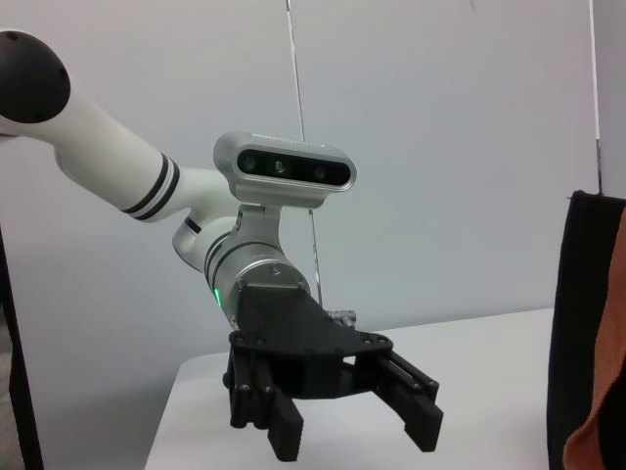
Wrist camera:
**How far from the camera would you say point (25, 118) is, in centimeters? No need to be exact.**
41 centimeters.

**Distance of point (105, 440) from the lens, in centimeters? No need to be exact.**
80 centimeters.

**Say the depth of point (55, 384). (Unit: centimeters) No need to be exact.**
79 centimeters.

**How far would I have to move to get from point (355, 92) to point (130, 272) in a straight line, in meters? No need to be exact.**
0.38 meters.

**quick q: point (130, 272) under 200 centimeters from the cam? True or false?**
True.

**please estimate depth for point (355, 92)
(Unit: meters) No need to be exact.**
0.78 meters.

